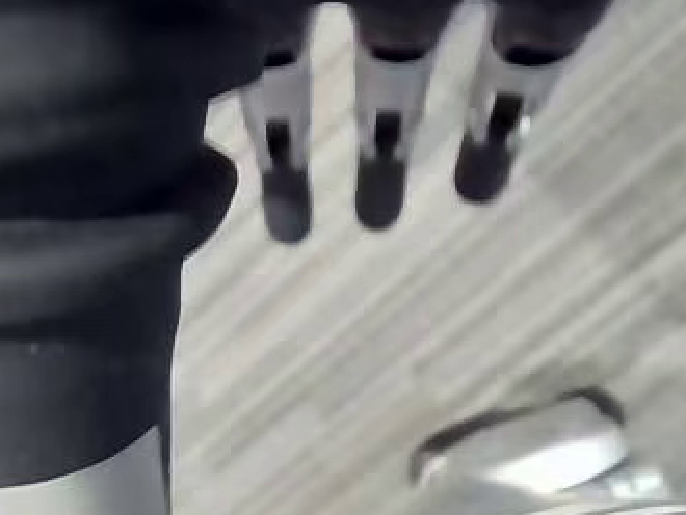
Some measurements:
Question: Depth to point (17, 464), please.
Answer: Approx. 2.1 inches.

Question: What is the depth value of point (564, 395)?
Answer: Approx. 20.8 inches.

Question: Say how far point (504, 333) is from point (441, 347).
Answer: Approx. 2.3 inches.

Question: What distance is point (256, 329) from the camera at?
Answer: Approx. 25.8 inches.

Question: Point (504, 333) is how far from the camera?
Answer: Approx. 21.9 inches.

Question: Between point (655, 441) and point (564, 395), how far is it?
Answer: Approx. 3.1 inches.

